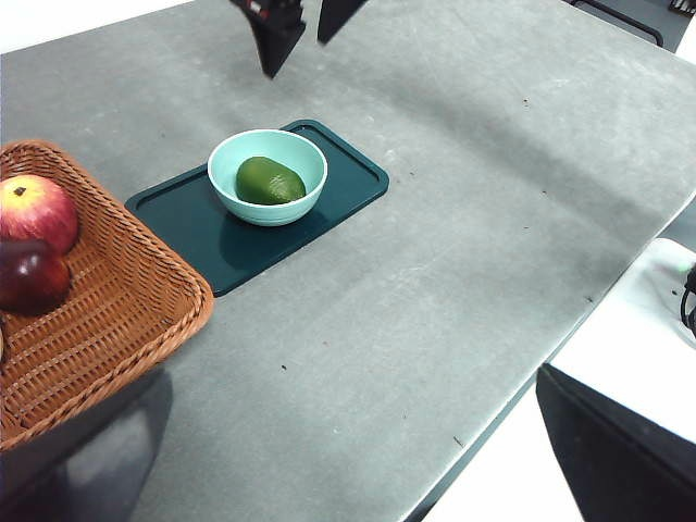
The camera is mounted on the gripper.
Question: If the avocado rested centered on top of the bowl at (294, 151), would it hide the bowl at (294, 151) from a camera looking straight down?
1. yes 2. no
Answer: 2.

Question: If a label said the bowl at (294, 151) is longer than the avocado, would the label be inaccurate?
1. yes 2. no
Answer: 2.

